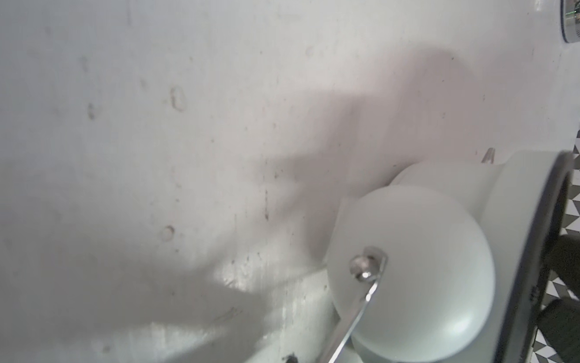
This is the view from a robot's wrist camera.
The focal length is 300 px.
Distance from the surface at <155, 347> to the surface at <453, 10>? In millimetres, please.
176 mm

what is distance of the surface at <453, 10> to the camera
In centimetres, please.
14.4 cm

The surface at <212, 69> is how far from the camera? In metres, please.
0.073 m

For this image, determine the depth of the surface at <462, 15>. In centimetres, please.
15.1 cm

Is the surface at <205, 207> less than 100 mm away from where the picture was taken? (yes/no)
yes

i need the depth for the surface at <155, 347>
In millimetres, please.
78 mm

